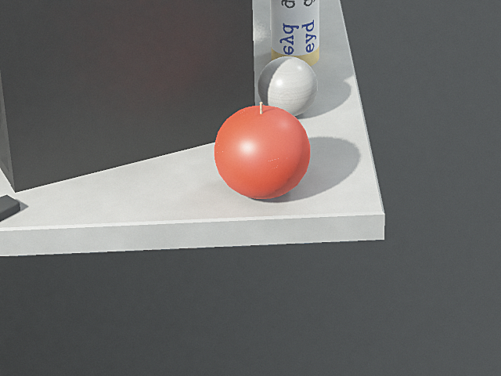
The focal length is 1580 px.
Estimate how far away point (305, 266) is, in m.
2.373
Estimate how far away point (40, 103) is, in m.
1.359
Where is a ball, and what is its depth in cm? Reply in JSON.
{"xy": [288, 84], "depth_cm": 145.8}
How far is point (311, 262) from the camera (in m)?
2.381
